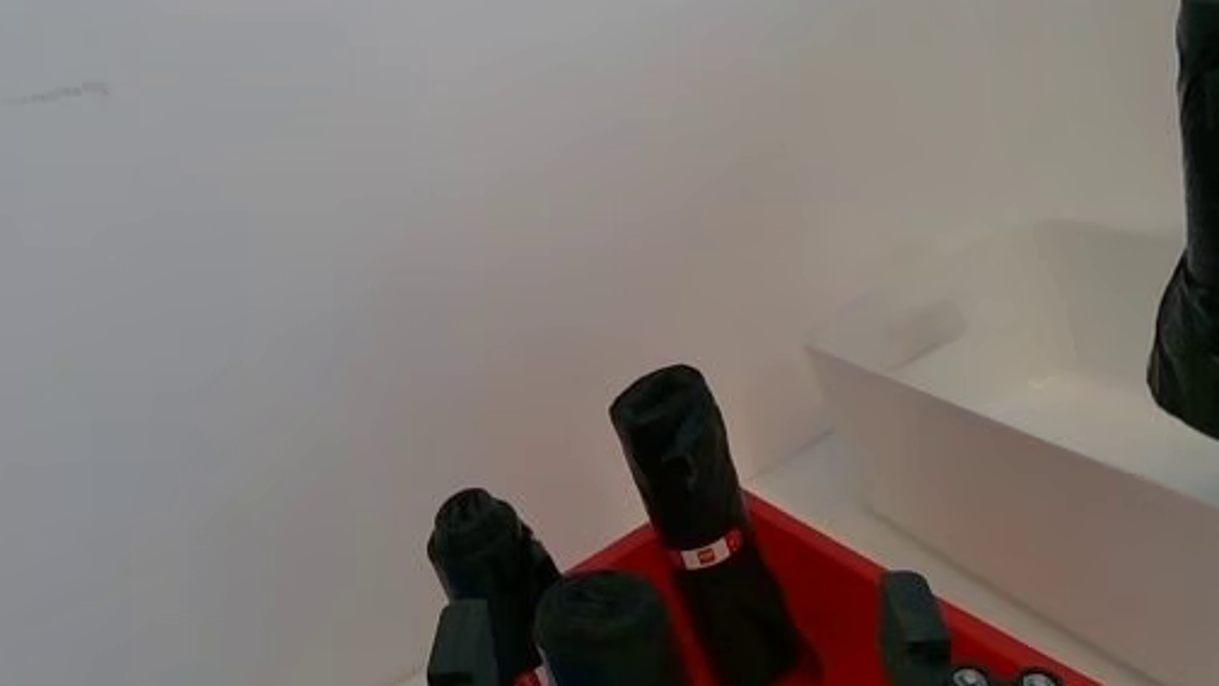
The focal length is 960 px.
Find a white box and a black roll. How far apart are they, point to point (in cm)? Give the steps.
White box: pixel (1010, 433), depth ≈ 39.7 cm
Black roll: pixel (667, 416), depth ≈ 39.4 cm
Gap across the image ≈ 14.4 cm
Depth gap = 39.7 − 39.4 = 0.3 cm
Distance = √(gap across the image² + depth gap²) = √(14.4² + 0.3²) = 14.4 cm
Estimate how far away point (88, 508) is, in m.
0.445
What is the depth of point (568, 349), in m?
0.554
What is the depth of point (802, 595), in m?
0.456
